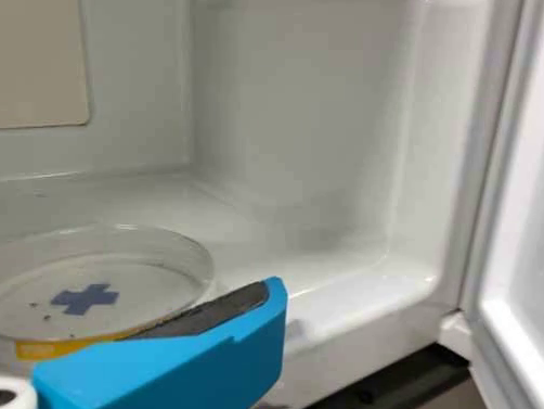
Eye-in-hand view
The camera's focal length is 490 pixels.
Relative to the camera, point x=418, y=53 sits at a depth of 23 centimetres.
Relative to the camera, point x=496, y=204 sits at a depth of 20 centimetres.
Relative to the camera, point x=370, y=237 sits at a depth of 27 centimetres.
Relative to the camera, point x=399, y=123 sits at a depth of 25 centimetres.
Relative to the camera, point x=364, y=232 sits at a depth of 28 centimetres.
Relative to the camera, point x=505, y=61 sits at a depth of 20 centimetres.
